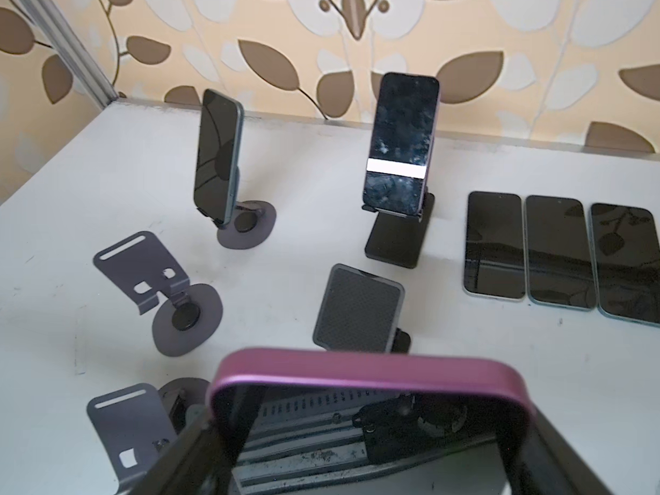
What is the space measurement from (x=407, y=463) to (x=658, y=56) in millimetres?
561

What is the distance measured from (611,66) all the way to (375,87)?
33.4 centimetres

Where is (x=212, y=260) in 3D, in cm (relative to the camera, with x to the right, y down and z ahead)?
(-15.5, 1.3, 51.9)

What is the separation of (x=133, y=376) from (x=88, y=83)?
64.9cm

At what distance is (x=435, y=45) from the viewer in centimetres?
48.4

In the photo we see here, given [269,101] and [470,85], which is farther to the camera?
[269,101]

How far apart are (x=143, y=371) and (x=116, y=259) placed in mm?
134

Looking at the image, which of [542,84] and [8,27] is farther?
[8,27]

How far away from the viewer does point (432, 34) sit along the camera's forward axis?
1.552 feet

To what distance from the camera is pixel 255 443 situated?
3.62 inches

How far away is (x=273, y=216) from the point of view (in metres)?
0.537

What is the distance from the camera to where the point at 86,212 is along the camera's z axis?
24.45 inches

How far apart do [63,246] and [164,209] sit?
148mm

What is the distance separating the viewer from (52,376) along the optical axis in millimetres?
474

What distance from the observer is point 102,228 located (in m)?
0.594

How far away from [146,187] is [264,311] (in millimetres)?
324

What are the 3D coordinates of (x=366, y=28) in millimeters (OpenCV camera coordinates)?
(56, -303, 501)

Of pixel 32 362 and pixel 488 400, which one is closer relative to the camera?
pixel 488 400

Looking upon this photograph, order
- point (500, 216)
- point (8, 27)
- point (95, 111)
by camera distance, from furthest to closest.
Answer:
point (95, 111), point (8, 27), point (500, 216)

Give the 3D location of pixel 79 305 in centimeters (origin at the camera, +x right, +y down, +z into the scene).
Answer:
(-32.0, 6.6, 52.2)

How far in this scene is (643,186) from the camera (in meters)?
0.438

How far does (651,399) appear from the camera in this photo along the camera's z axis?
32.3 cm

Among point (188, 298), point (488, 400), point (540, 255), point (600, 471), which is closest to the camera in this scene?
point (488, 400)
